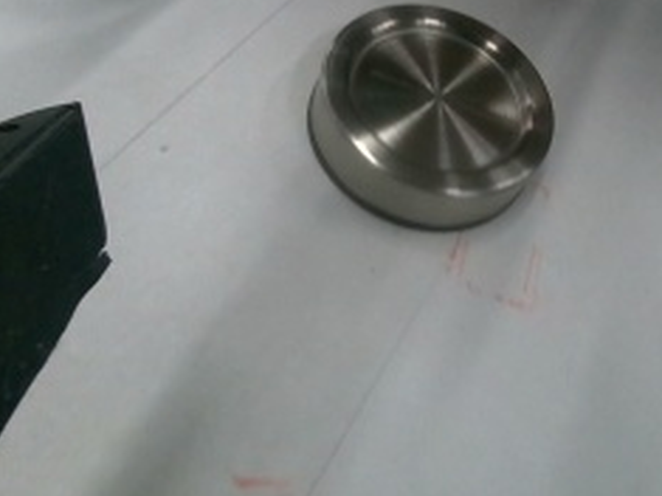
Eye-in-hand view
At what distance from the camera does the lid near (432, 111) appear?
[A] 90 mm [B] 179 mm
B
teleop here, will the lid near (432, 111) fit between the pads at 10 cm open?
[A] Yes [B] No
A
